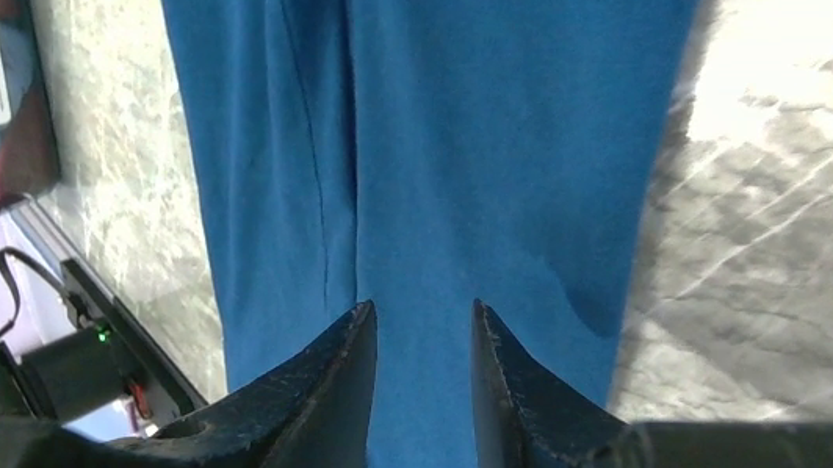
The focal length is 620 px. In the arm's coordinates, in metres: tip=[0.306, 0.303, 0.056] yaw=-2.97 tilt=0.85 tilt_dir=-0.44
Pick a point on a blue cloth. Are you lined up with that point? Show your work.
Blue cloth: pixel (428, 58)
Spot straight below the gripper: (515, 267)
Offset right in the picture ≈ -0.030 m
Offset up in the picture ≈ 0.055 m
Picture right, in the arm's axes = (cos(yaw), sin(yaw)) = (cos(-2.97), sin(-2.97)) = (-0.985, -0.171)
Picture up, in the arm's axes = (-sin(yaw), cos(yaw)) = (0.171, -0.985)
Move = offset right · picture right + offset up · picture up = -0.030 · (-0.985, -0.171) + 0.055 · (0.171, -0.985) = (0.039, -0.049) m
Target = tip + move = (0.306, 0.303) + (0.039, -0.049) = (0.345, 0.254) m
Length of the move = √(0.039² + (-0.049)²) = 0.063 m
Lined up (within 0.02 m)? 0.063 ≥ 0.02, so no
